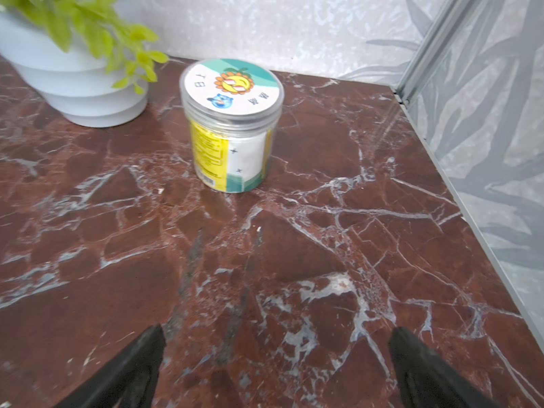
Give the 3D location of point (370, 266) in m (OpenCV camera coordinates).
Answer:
(0.094, 0.056, 0.219)

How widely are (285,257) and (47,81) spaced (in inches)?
9.98

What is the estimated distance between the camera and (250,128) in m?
0.176

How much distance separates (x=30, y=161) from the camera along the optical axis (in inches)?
8.74

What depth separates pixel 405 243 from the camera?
0.239 metres

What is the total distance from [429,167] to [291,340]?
0.280m

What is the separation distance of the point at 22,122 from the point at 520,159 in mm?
576

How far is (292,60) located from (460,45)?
0.873 ft

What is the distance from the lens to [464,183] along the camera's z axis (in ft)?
1.148

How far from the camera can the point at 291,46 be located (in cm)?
39.9

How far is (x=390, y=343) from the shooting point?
3.69 inches

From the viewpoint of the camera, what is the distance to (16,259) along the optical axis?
0.576ft

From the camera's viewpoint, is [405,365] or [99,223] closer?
[405,365]

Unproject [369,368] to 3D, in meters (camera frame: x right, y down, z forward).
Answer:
(0.074, 0.117, 0.173)

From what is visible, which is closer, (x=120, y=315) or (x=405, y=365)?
(x=405, y=365)

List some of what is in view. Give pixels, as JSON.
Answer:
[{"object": "clear plastic jar", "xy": [238, 159]}]

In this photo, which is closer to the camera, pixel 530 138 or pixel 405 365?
pixel 405 365

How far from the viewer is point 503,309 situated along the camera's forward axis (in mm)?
217
